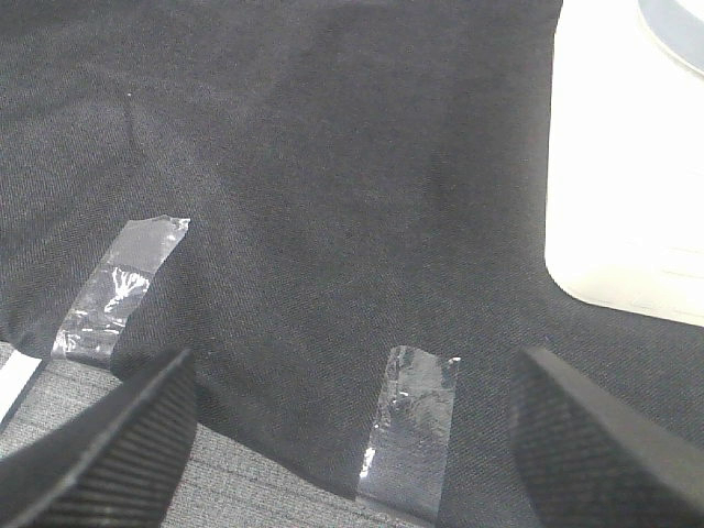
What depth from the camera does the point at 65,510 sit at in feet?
0.226

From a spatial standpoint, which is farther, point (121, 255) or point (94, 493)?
point (121, 255)

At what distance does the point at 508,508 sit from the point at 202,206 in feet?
0.917

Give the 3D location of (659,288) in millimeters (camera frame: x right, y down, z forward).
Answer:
(178, 26, 322)

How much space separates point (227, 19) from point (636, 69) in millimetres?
423

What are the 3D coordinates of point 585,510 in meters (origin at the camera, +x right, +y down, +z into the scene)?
(0.038, 0.043, 0.089)

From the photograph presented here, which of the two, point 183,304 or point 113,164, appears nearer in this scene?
point 183,304

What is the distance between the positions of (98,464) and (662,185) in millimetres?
258

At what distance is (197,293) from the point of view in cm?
36.2

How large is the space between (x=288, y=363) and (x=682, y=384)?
0.771ft

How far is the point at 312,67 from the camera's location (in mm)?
504

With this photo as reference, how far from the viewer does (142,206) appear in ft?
1.333

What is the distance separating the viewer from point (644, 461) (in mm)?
75

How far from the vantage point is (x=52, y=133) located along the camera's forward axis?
449 mm

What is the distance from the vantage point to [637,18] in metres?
0.223

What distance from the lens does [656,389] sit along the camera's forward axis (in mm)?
328

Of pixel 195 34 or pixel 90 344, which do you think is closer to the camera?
pixel 90 344
